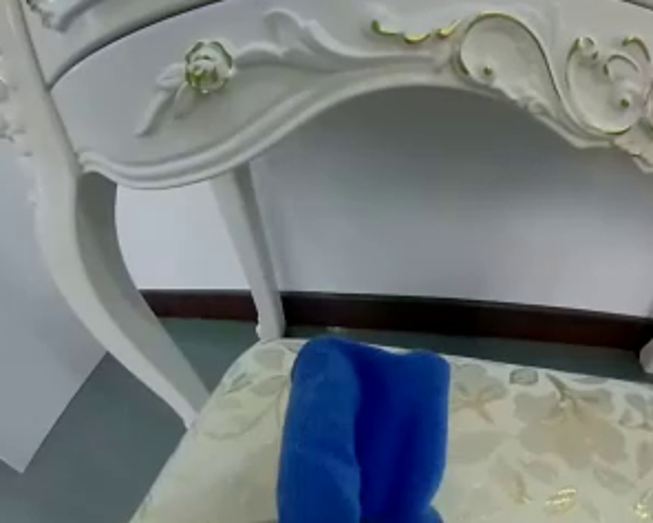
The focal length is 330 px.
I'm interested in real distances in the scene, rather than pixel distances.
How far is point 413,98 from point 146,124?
0.478 meters

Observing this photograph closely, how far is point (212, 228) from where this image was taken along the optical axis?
772mm

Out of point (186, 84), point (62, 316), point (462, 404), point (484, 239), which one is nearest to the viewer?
point (462, 404)

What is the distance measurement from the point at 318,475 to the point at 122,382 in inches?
34.02

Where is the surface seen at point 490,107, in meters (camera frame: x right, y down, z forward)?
(0.266, -0.266, 0.526)

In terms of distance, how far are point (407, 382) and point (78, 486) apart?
803mm

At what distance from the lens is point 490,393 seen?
5.43 inches

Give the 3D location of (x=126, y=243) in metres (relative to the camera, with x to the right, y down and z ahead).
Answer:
(-0.543, -0.070, 0.851)

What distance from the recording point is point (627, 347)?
636 millimetres

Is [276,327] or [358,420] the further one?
[276,327]

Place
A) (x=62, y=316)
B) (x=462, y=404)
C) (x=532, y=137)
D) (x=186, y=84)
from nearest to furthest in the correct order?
(x=462, y=404)
(x=186, y=84)
(x=532, y=137)
(x=62, y=316)

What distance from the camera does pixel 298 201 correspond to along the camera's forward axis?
2.271 ft

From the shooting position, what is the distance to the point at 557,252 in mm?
613

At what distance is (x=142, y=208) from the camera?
780mm

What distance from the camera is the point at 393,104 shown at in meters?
0.563

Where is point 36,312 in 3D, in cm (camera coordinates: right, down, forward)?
(-70.4, 8.1, 65.4)

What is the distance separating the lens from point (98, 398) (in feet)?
2.269

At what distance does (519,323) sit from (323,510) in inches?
30.17

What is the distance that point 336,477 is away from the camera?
0.081 m

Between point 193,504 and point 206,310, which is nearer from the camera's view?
point 193,504

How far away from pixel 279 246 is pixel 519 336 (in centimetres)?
59.8

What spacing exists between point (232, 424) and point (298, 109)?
0.166m

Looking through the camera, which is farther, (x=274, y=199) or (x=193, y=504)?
(x=274, y=199)
